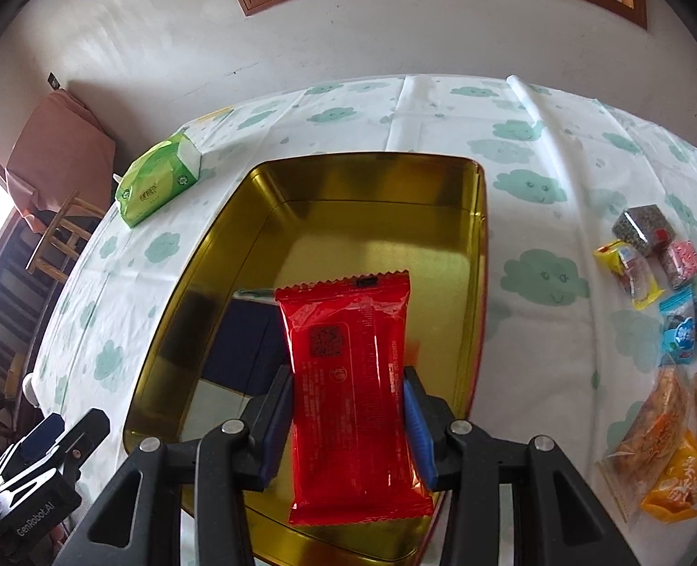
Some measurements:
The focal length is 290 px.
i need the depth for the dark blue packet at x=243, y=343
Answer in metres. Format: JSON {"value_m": 0.166}
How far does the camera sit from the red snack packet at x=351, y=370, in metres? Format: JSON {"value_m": 0.108}
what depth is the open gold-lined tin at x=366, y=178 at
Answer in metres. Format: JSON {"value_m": 0.202}
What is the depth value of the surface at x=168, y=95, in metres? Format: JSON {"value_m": 1.099}
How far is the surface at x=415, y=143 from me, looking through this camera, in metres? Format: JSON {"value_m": 0.259}
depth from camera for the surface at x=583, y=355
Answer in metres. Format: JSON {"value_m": 0.126}
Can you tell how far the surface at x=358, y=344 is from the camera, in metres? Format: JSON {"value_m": 0.113}
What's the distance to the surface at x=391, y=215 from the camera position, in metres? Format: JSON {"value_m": 0.213}
